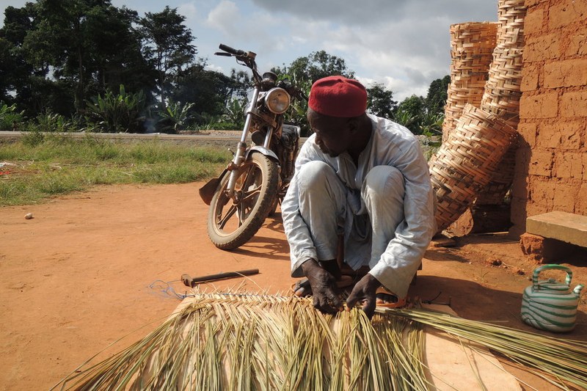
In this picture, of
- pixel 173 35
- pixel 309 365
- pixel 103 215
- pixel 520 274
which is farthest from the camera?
pixel 173 35

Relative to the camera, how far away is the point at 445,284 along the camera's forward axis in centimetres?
255

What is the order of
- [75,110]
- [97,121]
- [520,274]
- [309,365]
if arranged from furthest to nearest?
[75,110], [97,121], [520,274], [309,365]

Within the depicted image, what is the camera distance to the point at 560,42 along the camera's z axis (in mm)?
2932

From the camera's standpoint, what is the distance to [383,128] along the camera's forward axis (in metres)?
2.08

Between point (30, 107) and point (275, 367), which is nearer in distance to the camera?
point (275, 367)

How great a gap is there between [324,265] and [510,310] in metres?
0.98

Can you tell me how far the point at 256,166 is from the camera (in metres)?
3.50

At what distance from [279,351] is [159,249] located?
6.00ft

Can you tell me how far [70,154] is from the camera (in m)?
8.02

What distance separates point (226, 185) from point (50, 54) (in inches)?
985

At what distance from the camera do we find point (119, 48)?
83.1ft

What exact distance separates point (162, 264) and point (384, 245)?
5.19 ft

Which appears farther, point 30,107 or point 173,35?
point 173,35

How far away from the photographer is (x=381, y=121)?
2129 millimetres

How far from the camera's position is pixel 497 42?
3.52 meters

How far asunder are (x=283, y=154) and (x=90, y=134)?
6785 mm

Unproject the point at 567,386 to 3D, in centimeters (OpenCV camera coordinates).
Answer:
(94, 65, 149)

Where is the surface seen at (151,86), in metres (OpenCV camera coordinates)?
(-8.58, -6.61, 26.36)

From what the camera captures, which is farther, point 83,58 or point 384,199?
point 83,58

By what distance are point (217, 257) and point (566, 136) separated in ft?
8.23

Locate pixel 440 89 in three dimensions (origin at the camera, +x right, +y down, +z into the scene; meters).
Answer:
(9.25, -6.64, 27.42)

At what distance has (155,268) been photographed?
109 inches
